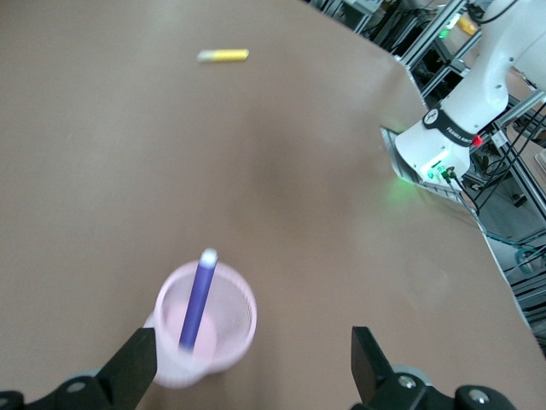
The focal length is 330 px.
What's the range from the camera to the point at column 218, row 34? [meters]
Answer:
Depth: 0.812 m.
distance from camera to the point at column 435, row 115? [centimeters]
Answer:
80.7 cm from the camera.
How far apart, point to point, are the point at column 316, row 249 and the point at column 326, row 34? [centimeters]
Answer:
~97.4 cm
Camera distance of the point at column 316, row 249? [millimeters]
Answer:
Around 538 mm.
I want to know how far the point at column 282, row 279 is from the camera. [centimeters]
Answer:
47.3 cm, roughly.
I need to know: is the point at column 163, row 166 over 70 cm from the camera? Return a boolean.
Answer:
false
